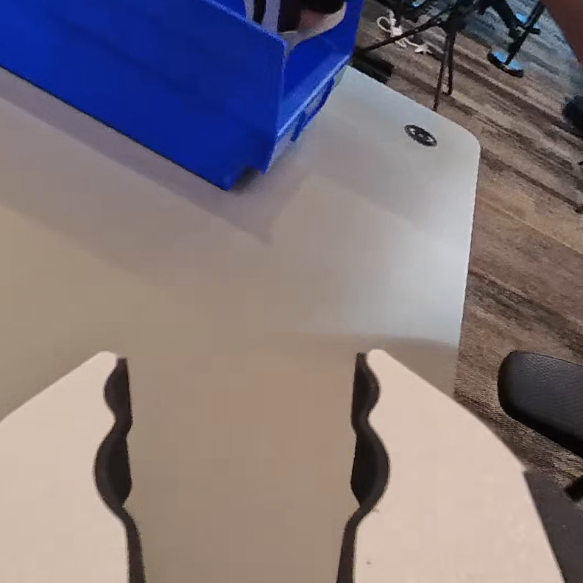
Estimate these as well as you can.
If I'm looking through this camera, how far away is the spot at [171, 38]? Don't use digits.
Thirty-six centimetres.
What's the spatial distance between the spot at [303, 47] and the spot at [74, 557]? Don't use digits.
Fifty-one centimetres.
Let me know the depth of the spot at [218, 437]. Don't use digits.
Twenty-six centimetres.
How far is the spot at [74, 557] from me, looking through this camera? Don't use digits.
Seven centimetres.
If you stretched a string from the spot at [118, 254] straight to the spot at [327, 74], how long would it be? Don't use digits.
Twenty-four centimetres.
